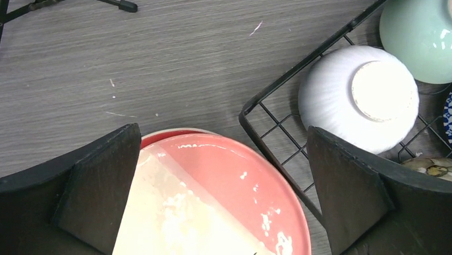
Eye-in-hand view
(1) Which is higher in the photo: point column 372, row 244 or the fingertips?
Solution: The fingertips
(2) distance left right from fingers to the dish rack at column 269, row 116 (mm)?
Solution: Right 53 mm
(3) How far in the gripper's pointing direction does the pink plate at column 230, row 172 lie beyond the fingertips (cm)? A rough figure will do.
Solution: About 4 cm
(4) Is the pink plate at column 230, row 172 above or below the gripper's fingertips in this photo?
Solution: Below
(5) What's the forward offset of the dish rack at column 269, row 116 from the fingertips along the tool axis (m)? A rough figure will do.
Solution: About 0.12 m
